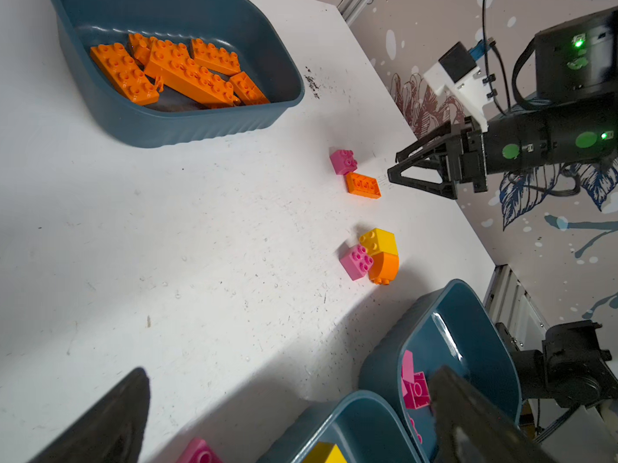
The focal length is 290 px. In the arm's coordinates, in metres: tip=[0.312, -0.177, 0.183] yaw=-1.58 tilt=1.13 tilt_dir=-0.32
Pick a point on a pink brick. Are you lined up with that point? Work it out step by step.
Pink brick: at (199, 461)
Going straight down, the gripper lands at: (159, 400)
Error right in the picture: about 0.027 m
Error up in the picture: about -0.033 m
Picture right, in the arm's axes = (cos(yaw), sin(yaw)) = (cos(-1.58), sin(-1.58)) = (-0.009, -1.000)
Picture up, in the arm's axes = (-sin(yaw), cos(yaw)) = (1.000, -0.009)
Move = error right * picture right + error up * picture up = 0.027 * (-0.009, -1.000) + (-0.033) * (1.000, -0.009) = (-0.033, -0.027) m
New position = tip + move = (0.312, -0.177) + (-0.033, -0.027) = (0.279, -0.204) m
Distance to move = sqrt((-0.033)^2 + (-0.027)^2) = 0.043 m
Lined up (within 0.02 m)? 0.043 >= 0.02, so no
